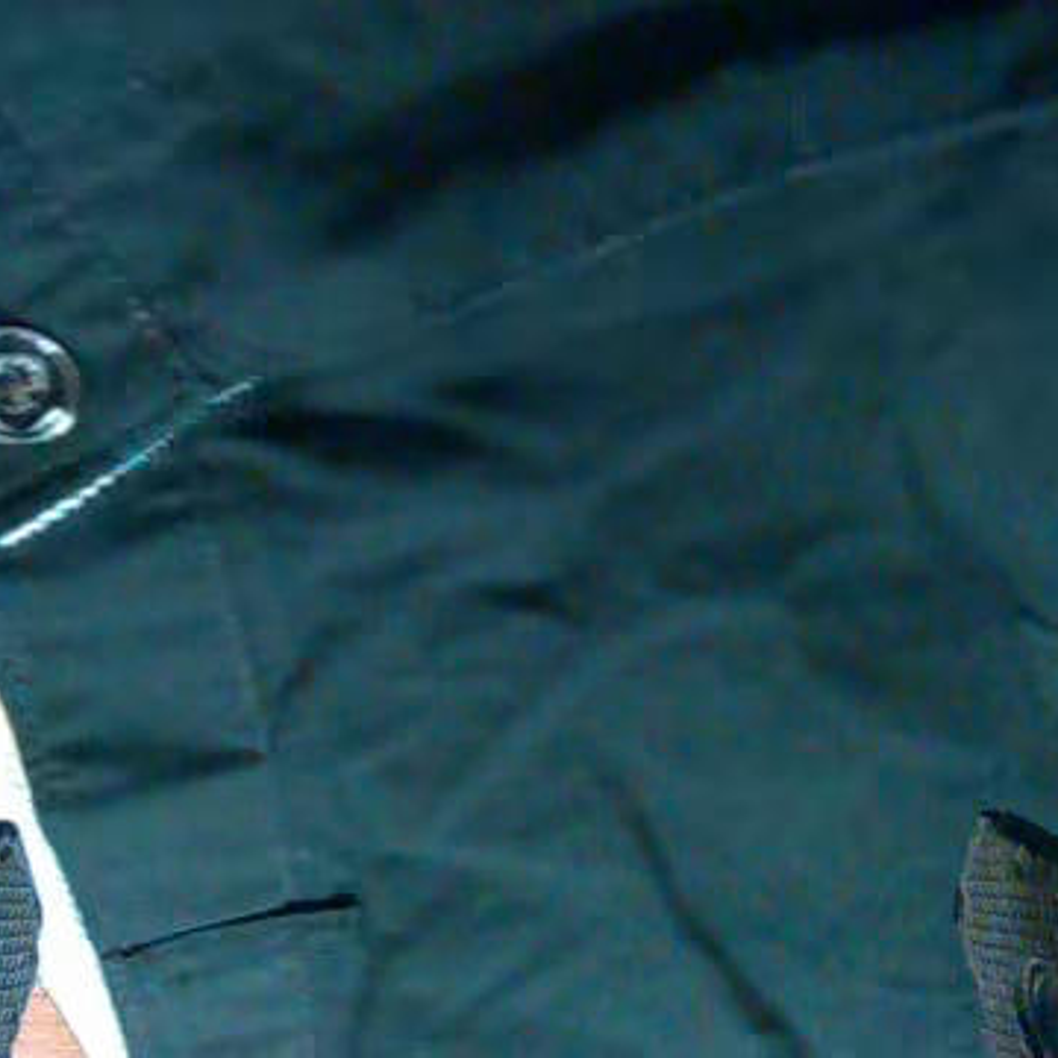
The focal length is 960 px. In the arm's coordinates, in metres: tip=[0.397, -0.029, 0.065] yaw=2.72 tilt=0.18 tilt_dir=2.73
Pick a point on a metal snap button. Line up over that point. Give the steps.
Metal snap button: at (13, 386)
Going straight down, the gripper lands at: (425, 539)
Offset right in the picture ≈ -0.060 m
Offset up in the picture ≈ 0.029 m
Picture right, in the arm's axes = (cos(yaw), sin(yaw)) = (cos(2.72), sin(2.72)) = (-0.912, 0.409)
Picture up, in the arm's axes = (-sin(yaw), cos(yaw)) = (-0.409, -0.912)
Move = offset right × picture right + offset up × picture up = -0.060 × (-0.912, 0.409) + 0.029 × (-0.409, -0.912) = (0.043, -0.051) m
Goal = tip + move = (0.397, -0.029) + (0.043, -0.051) = (0.440, -0.080) m
Distance to move = √(0.043² + (-0.051)²) = 0.067 m
Lined up before moving (within 0.02 m)? 0.067 ≥ 0.02, so no
